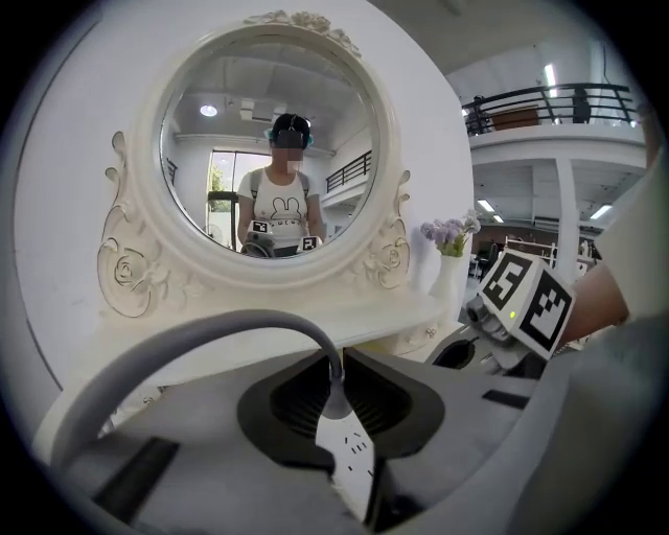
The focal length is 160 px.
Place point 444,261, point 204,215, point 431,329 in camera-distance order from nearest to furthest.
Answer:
point 204,215, point 431,329, point 444,261

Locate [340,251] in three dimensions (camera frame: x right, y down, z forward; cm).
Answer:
(0.9, -3.0, 29.6)

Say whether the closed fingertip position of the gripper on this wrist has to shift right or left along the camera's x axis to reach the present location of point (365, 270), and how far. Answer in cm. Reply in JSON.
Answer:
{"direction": "right", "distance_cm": 6.0}

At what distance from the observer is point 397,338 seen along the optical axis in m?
0.281

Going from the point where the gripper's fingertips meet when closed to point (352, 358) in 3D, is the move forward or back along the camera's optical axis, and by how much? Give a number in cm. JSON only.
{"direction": "back", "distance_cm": 2.0}

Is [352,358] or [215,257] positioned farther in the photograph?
[215,257]

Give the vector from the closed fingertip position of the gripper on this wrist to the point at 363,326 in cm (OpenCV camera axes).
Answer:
(3.7, 4.3, 13.5)

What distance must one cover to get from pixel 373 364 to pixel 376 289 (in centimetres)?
31.0

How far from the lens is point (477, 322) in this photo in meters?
0.135

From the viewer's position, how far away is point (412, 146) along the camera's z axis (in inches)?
14.25

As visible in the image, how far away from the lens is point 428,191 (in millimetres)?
428

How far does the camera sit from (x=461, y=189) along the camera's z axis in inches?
23.12

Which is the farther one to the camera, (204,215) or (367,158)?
(367,158)

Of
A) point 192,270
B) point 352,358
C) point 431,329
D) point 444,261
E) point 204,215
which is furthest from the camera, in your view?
point 444,261

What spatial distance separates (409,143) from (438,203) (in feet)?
0.760

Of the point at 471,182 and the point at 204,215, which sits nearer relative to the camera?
the point at 204,215

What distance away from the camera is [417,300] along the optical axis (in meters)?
0.372

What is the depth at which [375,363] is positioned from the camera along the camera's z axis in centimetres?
7.8

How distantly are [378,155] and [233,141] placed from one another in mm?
318

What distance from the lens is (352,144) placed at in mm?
316

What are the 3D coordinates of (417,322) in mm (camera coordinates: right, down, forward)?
(153, 103, 265)

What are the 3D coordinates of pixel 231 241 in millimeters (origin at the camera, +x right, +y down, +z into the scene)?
(-180, -44, 243)

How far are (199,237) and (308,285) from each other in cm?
20.0

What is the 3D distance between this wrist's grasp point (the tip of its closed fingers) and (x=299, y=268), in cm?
17.6

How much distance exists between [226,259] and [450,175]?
0.791 m

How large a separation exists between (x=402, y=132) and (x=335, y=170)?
0.811ft

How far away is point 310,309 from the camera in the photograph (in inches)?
11.70
